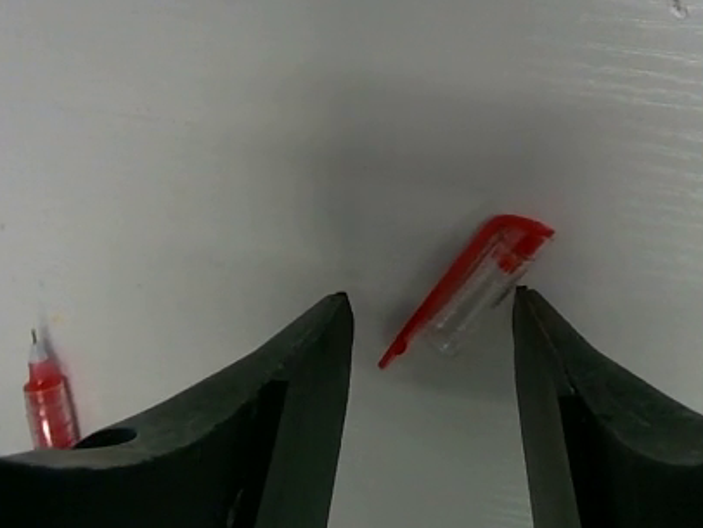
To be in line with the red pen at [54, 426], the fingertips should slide 0.100 m left.
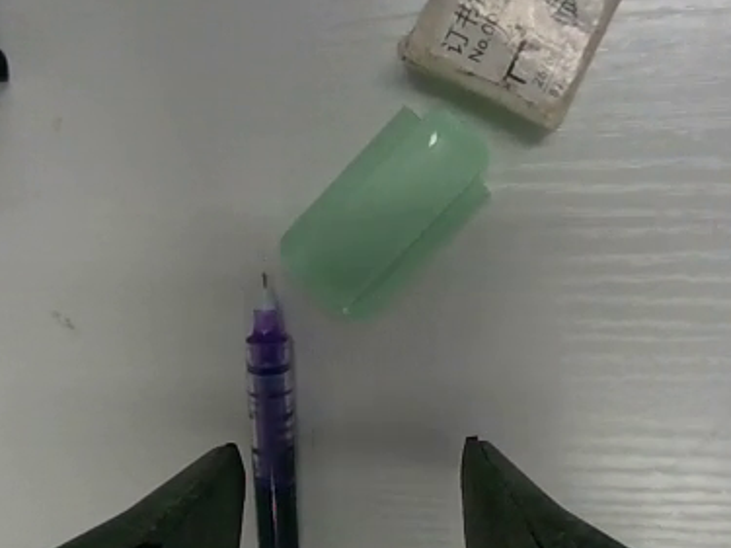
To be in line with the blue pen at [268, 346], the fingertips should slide 0.018 m left.
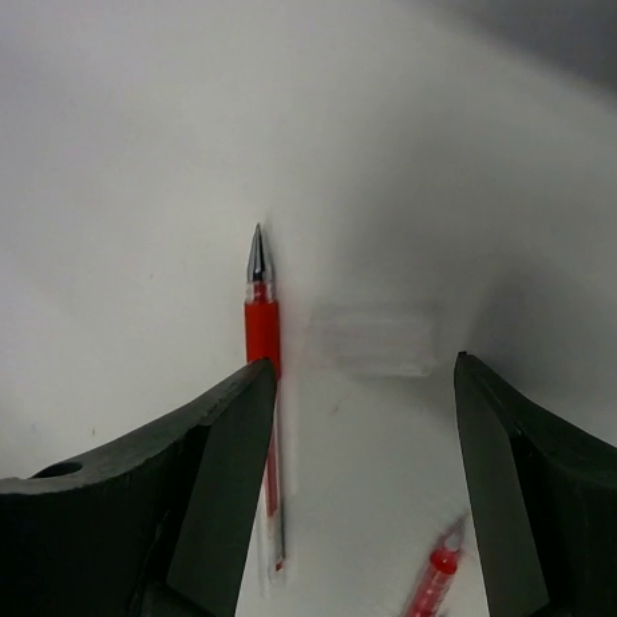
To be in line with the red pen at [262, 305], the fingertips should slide 0.034 m left.
